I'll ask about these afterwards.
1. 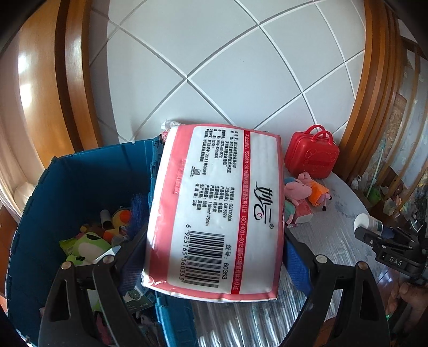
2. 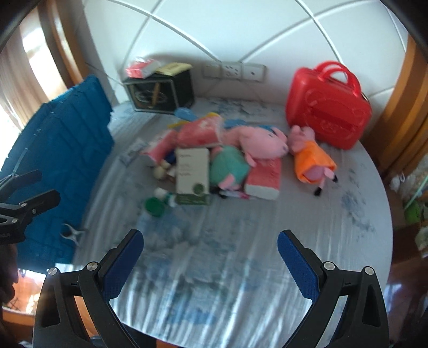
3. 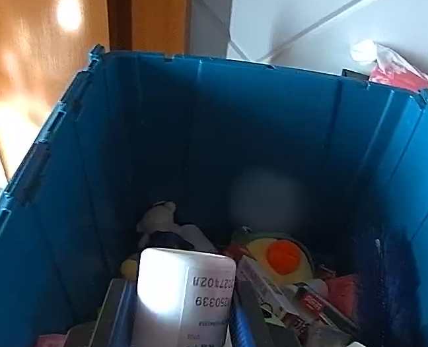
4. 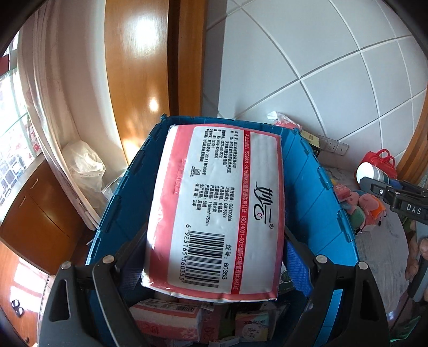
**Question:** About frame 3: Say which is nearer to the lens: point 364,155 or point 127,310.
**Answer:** Point 127,310.

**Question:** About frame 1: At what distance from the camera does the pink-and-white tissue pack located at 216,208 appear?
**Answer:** About 93 millimeters.

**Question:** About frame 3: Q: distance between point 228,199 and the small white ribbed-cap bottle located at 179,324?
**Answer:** About 467 millimeters.

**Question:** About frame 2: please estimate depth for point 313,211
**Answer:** About 388 millimeters.

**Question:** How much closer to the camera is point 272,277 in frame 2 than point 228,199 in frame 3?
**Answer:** 252 millimeters.

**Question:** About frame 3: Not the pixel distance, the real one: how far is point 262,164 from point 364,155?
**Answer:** About 139 millimeters.

